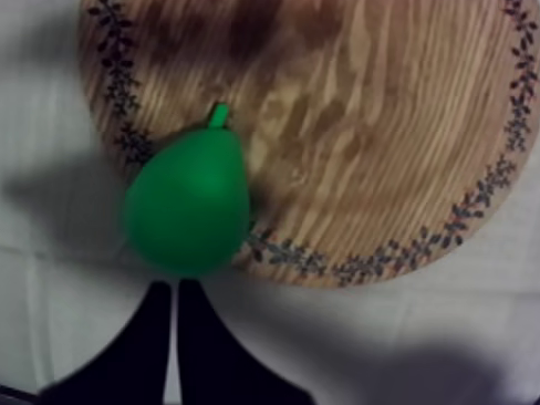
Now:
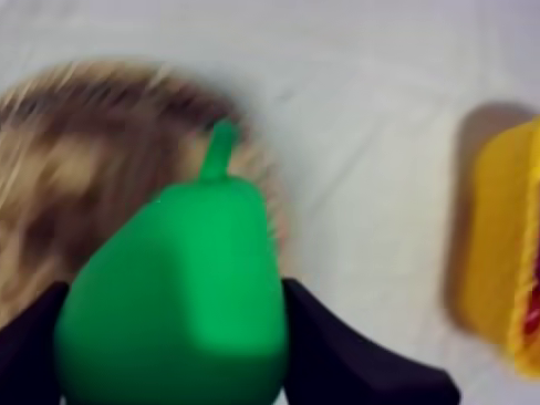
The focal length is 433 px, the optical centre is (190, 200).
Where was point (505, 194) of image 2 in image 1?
out of view
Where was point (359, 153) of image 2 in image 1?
out of view
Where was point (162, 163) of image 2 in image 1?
out of view
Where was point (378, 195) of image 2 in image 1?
out of view
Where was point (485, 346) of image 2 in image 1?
out of view
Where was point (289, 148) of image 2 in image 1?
out of view
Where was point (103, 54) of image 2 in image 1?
out of view
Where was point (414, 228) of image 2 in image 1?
out of view
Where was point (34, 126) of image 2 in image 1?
out of view
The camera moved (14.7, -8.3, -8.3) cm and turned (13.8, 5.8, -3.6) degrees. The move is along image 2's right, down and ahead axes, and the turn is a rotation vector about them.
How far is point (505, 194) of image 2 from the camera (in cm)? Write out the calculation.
In image 1: out of view, so can't triangulate
Estimated depth ≈ 27.4 cm
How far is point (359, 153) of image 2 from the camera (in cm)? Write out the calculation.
In image 1: out of view, so can't triangulate
Estimated depth ≈ 34.2 cm
